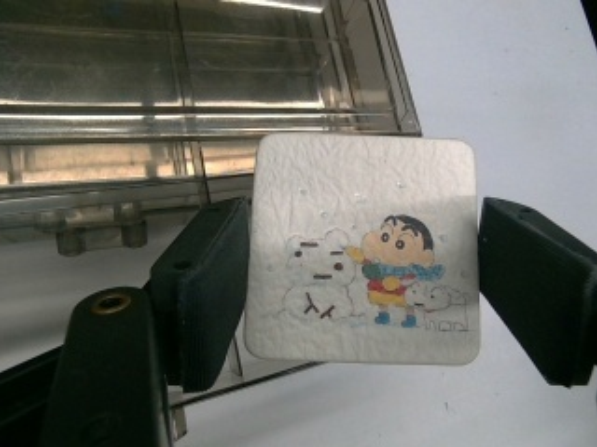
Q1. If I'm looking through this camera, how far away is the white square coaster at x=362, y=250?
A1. 8.7 cm.

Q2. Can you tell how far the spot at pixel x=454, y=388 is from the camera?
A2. 24.4 cm.

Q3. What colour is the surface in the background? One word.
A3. White

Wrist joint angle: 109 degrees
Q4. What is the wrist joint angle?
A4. 109 degrees

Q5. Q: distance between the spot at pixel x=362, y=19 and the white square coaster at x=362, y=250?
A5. 11.7 cm.

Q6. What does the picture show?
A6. Two black gripper fingers hold a pale square with a cartoon print in front of a clear plastic container on a white surface.

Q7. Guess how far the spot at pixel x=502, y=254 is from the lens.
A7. 8.1 cm.

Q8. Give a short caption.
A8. A gripper holds a white square printed with a cartoon child, a snowman and a small dog.

